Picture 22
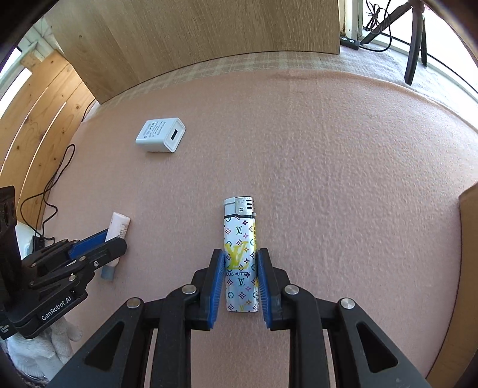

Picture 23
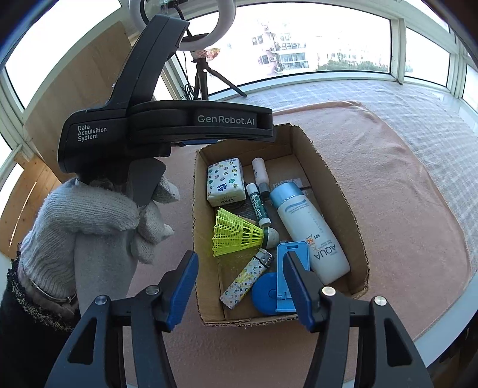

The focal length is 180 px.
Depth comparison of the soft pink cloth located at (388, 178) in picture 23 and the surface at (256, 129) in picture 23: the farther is the soft pink cloth located at (388, 178) in picture 23.
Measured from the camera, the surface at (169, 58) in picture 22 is 23.6 centimeters away.
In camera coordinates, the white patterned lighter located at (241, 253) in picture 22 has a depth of 11.9 centimeters.
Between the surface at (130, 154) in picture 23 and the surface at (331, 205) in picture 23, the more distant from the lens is the surface at (331, 205) in picture 23.
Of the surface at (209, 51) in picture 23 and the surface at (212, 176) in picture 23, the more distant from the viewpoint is the surface at (209, 51) in picture 23.
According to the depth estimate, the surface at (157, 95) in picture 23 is 49.3 centimeters from the camera.
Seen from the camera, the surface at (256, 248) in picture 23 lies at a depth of 23.3 centimeters.
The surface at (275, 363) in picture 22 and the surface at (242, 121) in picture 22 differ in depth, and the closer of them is the surface at (275, 363) in picture 22.
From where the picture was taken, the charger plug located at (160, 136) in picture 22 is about 16.3 centimeters away.
